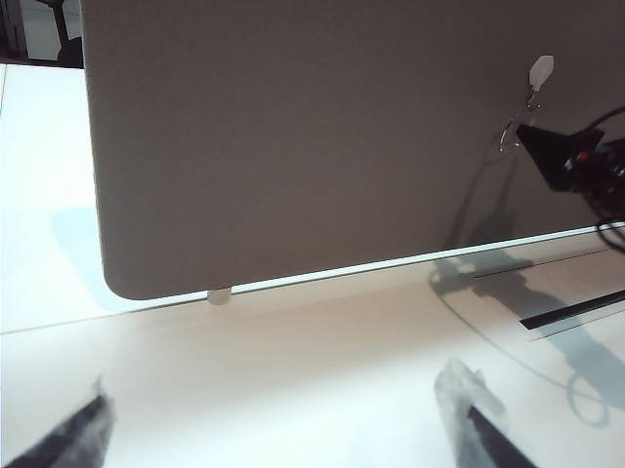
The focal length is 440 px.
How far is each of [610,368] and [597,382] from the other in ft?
0.122

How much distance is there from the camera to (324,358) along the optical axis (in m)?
0.408

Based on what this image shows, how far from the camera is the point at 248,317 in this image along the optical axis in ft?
1.414

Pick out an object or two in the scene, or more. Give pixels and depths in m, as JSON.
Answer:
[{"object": "brown panel", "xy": [294, 146], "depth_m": 0.361}, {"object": "white table", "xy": [294, 370], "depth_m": 0.390}, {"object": "hook", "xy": [539, 71], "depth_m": 0.440}]

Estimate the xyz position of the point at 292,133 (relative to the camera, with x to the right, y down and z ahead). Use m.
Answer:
(-0.023, -0.082, 0.353)

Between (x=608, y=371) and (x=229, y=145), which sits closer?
(x=229, y=145)

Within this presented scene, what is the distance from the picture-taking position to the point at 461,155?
462 millimetres

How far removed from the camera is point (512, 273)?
58.9 centimetres

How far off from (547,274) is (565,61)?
28.2cm

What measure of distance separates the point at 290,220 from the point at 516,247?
39.7 cm

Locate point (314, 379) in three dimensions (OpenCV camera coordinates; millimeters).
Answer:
(-5, 126, 387)

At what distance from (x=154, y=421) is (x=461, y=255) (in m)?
0.429

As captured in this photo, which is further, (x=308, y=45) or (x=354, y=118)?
(x=354, y=118)

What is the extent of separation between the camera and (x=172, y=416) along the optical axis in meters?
0.334

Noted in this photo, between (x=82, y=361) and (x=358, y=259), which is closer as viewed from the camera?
(x=82, y=361)

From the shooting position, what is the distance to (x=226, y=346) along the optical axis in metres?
0.397

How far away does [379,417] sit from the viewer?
36.9 cm

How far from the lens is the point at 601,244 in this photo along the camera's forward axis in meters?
0.713
